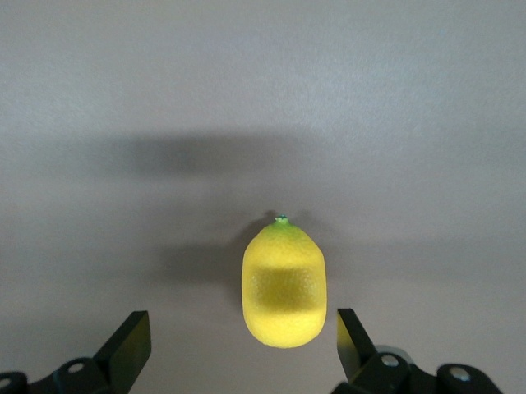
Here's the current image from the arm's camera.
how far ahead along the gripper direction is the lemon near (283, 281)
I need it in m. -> 0.029 meters.
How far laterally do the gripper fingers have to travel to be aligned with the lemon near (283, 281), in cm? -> 2.3 centimeters to the right.
